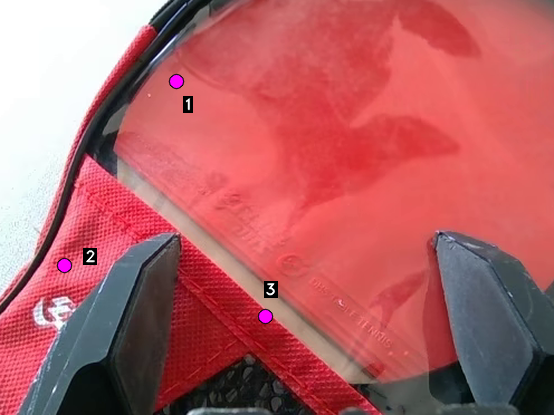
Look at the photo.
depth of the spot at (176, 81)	15 centimeters
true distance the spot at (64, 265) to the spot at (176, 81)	7 centimeters
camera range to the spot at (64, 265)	12 centimeters
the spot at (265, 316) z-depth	11 centimeters
